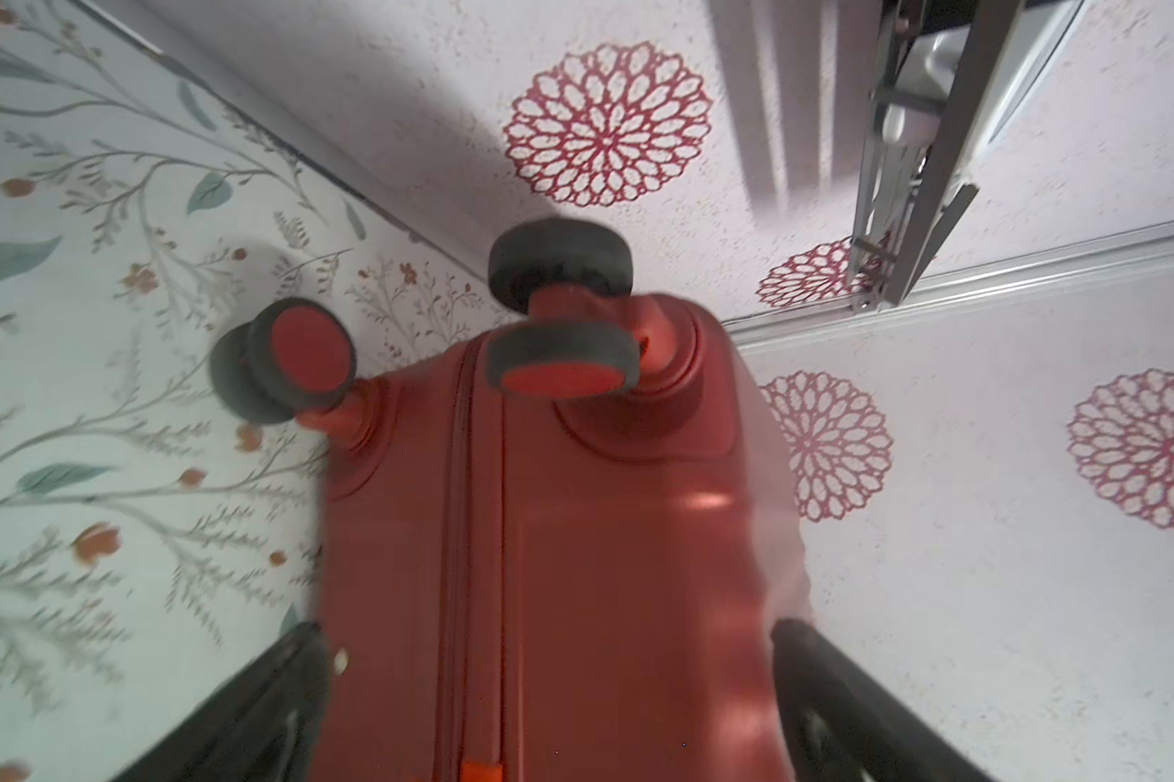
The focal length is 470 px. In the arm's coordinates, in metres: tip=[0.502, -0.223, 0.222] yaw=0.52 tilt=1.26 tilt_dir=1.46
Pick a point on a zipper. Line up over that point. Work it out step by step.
Zipper: at (448, 746)
Where the gripper would land: (112, 619)
Error right in the image ≈ 0.076 m
Error up in the image ≈ -0.042 m
Image right, in the arm's axes = (cos(yaw), sin(yaw)) = (cos(0.52), sin(0.52)) = (0.868, 0.497)
Image up, in the arm's axes = (-sin(yaw), cos(yaw)) = (-0.497, 0.868)
Move = error right × image right + error up × image up = 0.076 × (0.868, 0.497) + (-0.042) × (-0.497, 0.868) = (0.087, 0.001) m
Target = tip + move = (0.502, -0.223) + (0.087, 0.001) = (0.589, -0.222) m
Length of the move = √(0.087² + 0.001²) = 0.087 m
Already lined up (within 0.02 m)? 0.087 ≥ 0.02, so no
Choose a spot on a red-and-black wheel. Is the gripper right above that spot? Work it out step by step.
Red-and-black wheel: at (285, 362)
Where the gripper would land: (112, 619)
Error right in the image ≈ 0.016 m
Error up in the image ≈ 0.103 m
Image right, in the arm's axes = (cos(yaw), sin(yaw)) = (cos(0.52), sin(0.52)) = (0.868, 0.497)
Image up, in the arm's axes = (-sin(yaw), cos(yaw)) = (-0.497, 0.868)
Move = error right × image right + error up × image up = 0.016 × (0.868, 0.497) + 0.103 × (-0.497, 0.868) = (-0.037, 0.097) m
Target = tip + move = (0.502, -0.223) + (-0.037, 0.097) = (0.465, -0.126) m
Length of the move = √((-0.037)² + 0.097²) = 0.104 m
Lined up (within 0.02 m)? 0.104 ≥ 0.02, so no
